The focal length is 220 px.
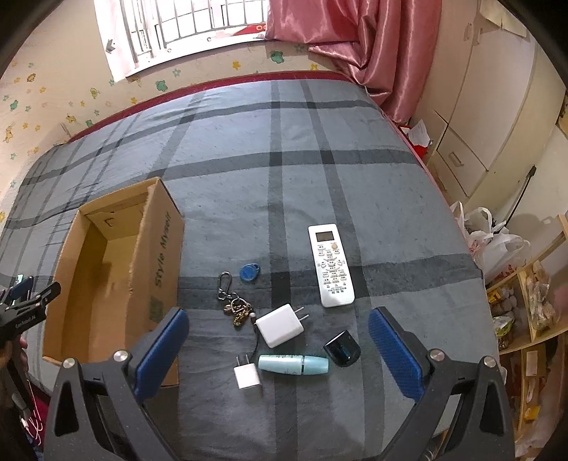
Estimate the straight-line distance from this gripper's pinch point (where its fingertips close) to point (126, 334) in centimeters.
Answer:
17.5

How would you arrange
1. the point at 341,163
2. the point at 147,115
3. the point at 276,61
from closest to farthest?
the point at 341,163 → the point at 147,115 → the point at 276,61

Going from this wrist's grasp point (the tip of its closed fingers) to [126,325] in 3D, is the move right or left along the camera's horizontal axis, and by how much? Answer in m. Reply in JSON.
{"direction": "left", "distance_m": 0.161}

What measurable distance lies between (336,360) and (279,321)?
0.09 metres

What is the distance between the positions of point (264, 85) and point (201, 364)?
913mm

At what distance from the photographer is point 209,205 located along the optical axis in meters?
0.41

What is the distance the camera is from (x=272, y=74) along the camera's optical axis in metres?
0.94

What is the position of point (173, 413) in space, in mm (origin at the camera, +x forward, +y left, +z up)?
(214, 152, -239)

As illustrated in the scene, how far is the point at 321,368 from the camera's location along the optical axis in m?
0.24

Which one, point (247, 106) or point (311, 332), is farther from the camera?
point (247, 106)

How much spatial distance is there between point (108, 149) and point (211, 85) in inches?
26.25

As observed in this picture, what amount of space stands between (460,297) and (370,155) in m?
0.37

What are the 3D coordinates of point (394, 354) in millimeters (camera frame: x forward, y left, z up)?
(81, -52, -49)

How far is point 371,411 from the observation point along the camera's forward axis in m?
0.21

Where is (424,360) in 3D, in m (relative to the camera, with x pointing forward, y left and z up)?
(0.063, -0.057, -0.045)

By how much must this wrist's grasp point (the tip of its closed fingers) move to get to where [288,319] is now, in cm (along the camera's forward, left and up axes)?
(14.0, -1.0, -5.8)

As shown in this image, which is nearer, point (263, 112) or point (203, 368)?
point (203, 368)

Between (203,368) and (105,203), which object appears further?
(105,203)

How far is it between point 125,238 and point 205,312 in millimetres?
263

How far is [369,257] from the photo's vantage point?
327 millimetres

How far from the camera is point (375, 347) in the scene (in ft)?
0.83

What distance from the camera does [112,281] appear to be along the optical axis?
0.33 m

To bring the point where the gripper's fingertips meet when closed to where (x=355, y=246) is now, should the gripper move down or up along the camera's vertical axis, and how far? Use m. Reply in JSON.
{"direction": "up", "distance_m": 0.035}

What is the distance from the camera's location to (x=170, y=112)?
25.84 inches

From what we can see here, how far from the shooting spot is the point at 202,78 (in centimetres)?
93.5

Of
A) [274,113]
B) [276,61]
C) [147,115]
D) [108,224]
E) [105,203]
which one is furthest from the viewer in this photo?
[276,61]

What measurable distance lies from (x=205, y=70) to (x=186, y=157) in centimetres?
88.5
